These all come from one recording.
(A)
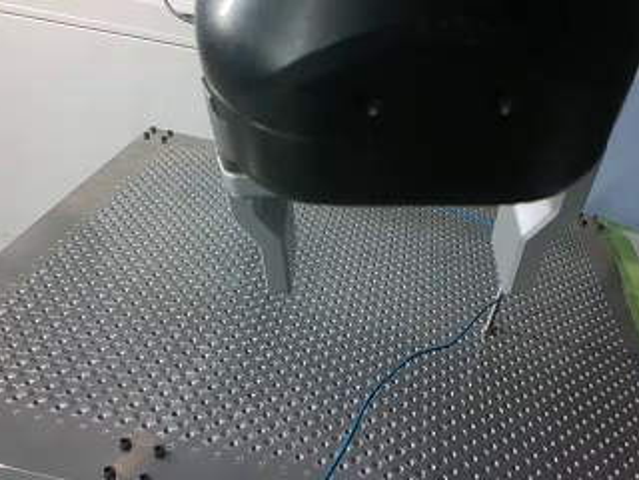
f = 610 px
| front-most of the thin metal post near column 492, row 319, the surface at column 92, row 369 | the surface at column 92, row 369 |
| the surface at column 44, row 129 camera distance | 168.9 cm |
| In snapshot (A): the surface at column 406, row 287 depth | 79.1 cm |
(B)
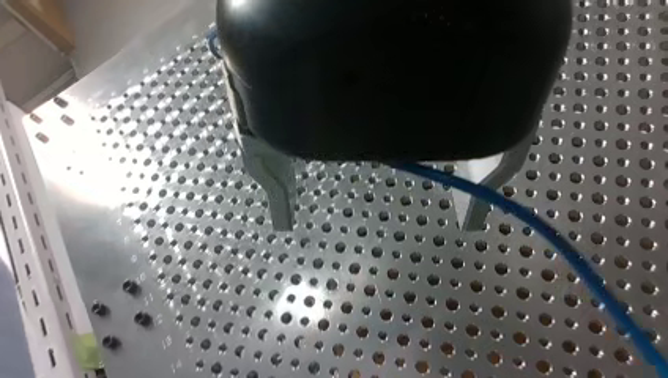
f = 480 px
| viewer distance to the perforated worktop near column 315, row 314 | 33.9 cm |
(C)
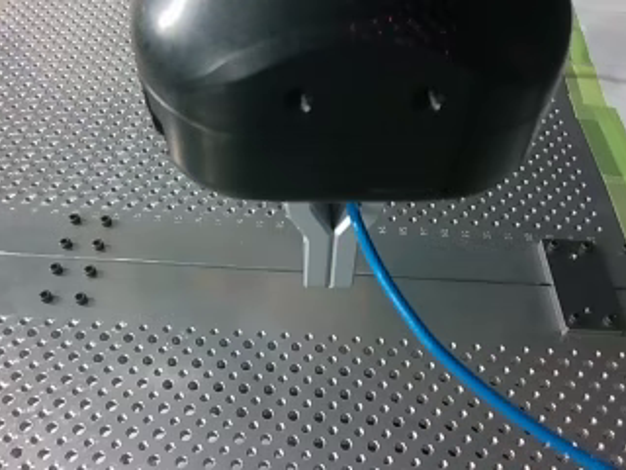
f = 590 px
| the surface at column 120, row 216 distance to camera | 57.0 cm |
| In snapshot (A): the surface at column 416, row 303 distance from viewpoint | 76.4 cm |
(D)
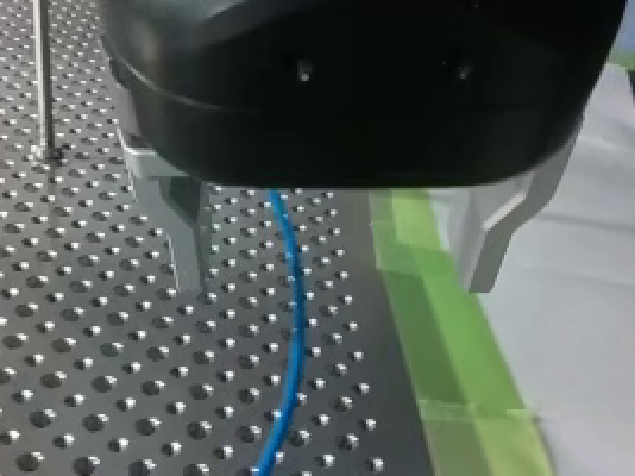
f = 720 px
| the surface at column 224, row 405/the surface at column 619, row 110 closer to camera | the surface at column 224, row 405 |
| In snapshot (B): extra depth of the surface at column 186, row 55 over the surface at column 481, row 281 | 16.3 cm |
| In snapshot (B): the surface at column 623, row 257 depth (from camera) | 30.2 cm |
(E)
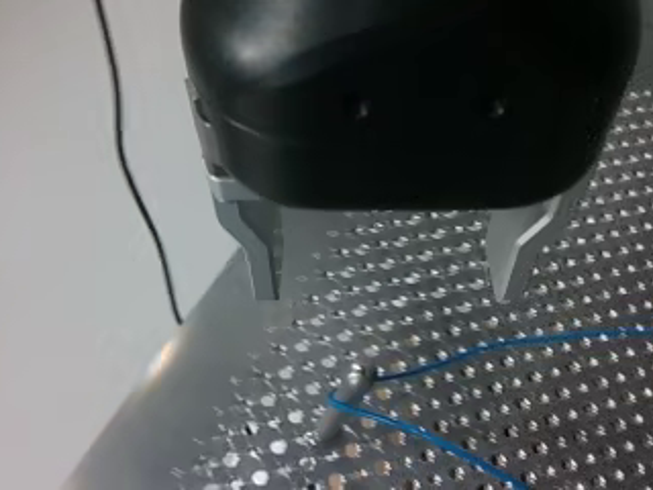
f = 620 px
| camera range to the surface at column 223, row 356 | 38.7 cm |
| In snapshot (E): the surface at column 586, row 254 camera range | 44.3 cm |
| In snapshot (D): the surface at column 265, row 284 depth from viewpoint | 36.4 cm |
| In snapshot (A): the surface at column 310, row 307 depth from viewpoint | 72.7 cm |
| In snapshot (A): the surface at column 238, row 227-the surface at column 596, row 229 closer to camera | the surface at column 238, row 227 |
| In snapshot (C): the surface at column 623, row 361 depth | 50.3 cm |
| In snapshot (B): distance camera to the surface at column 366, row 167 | 37.5 cm |
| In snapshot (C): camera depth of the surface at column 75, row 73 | 71.3 cm |
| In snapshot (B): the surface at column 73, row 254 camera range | 41.8 cm |
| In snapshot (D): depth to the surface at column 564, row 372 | 35.6 cm |
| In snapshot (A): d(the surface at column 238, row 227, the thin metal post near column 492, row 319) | 37.0 cm |
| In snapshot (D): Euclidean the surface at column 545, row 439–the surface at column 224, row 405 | 13.9 cm |
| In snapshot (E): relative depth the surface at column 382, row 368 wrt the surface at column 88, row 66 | -7.7 cm |
